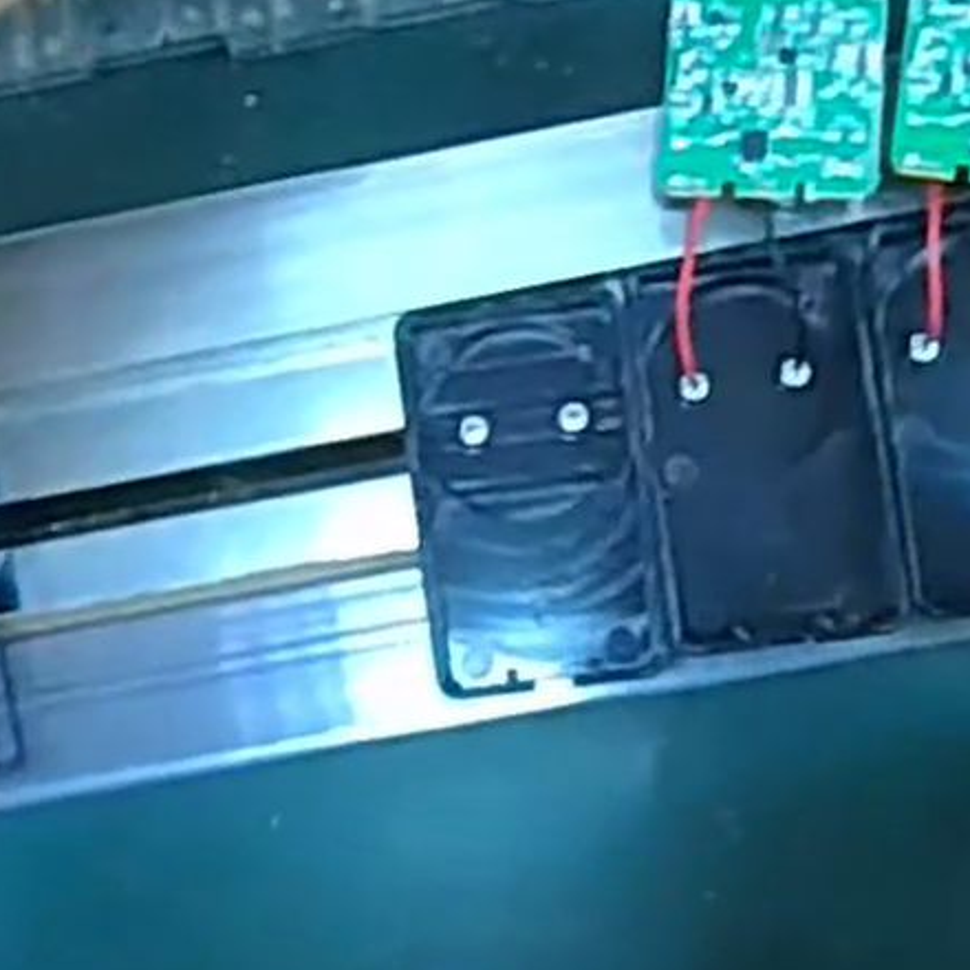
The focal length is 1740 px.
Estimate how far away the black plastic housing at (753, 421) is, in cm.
32.1
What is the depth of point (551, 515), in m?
0.318
